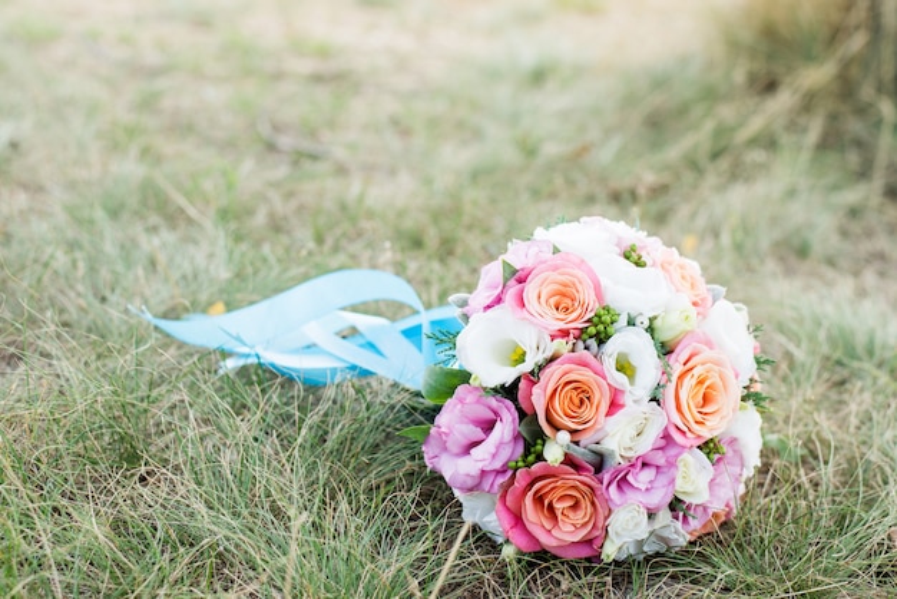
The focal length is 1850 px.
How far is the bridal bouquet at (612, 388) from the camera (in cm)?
113.1
